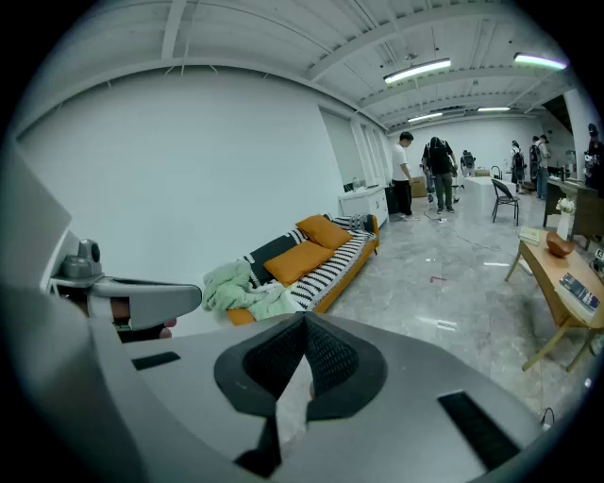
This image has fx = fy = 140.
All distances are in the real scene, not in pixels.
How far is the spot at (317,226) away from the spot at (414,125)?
Close to 5.62 m.

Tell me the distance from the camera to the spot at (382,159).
About 3.95 m from the camera.

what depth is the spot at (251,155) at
1.22 m, roughly.

